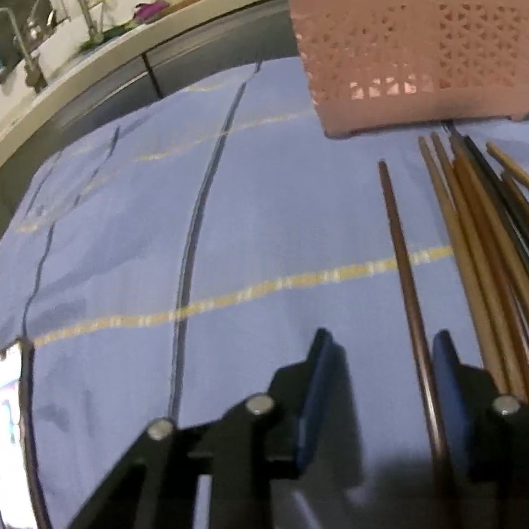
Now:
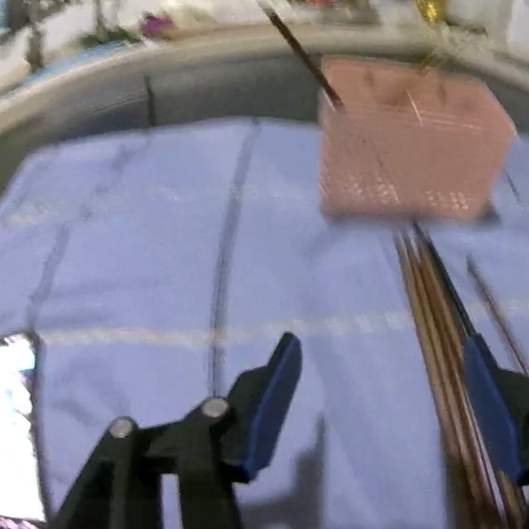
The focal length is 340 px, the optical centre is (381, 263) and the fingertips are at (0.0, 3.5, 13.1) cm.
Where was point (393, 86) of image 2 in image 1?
out of view
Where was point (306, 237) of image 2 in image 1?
[305, 162]
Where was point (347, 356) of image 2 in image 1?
[360, 308]
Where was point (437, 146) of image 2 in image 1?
[455, 20]
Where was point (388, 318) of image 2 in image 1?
[413, 250]
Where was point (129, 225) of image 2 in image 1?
[110, 200]
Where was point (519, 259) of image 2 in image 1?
out of view
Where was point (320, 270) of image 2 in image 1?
[323, 198]
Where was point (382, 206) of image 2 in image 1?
[398, 106]
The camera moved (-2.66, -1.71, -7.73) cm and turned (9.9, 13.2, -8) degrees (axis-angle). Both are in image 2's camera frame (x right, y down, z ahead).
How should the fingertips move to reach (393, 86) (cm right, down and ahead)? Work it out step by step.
Match in image 1: out of view, so can't triangulate
Depth by eye ≈ 30.0 cm
Right of the camera ≈ 1.1 cm
Down from the camera ≈ -17.2 cm
From the fingertips = (right, down, depth) − fingertips = (1.1, -17.2, 30.0) − (0.0, 3.5, 13.1) = (1.1, -20.7, 16.9) cm
Between the fingers? no
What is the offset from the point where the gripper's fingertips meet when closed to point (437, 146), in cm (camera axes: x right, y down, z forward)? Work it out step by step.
Match in image 1: (455, 20)
Lens distortion: too large to triangulate
Depth by eye ≈ 25.6 cm
Right of the camera ≈ 4.5 cm
Down from the camera ≈ -9.2 cm
From the fingertips = (right, down, depth) − fingertips = (4.5, -9.2, 25.6) − (0.0, 3.5, 13.1) = (4.5, -12.7, 12.5) cm
Between the fingers? no
